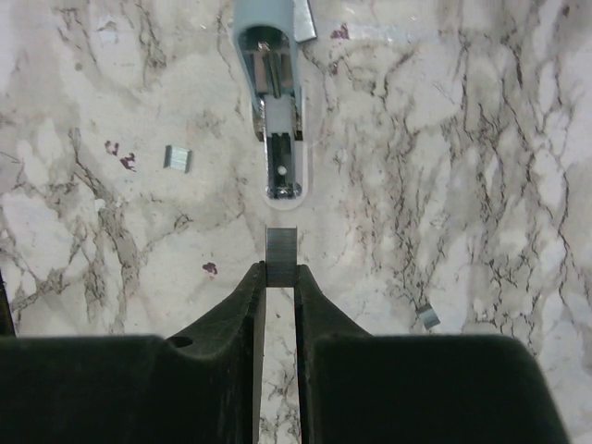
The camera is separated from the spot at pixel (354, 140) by 19.9 cm.
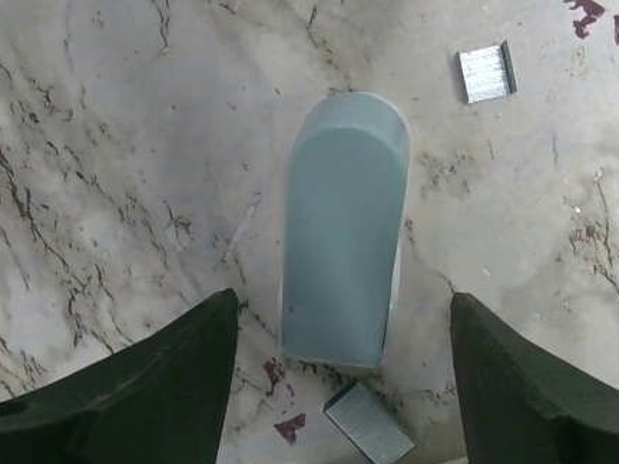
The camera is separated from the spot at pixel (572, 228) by 14.4 cm.
